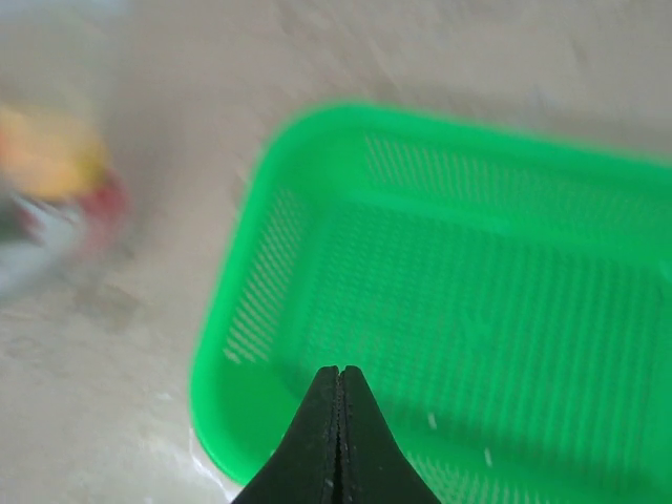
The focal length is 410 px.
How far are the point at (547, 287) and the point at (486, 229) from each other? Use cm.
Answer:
Roughly 6.9 cm in a straight line.
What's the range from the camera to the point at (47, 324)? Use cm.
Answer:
About 39.1 cm.
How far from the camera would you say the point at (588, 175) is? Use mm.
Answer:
It's 273 mm away.
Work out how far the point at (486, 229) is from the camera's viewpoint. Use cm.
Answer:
The camera is 35.9 cm from the point at (486, 229).
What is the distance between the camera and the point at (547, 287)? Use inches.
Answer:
About 13.6 in from the camera.
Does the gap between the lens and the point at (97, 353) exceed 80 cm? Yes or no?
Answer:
no
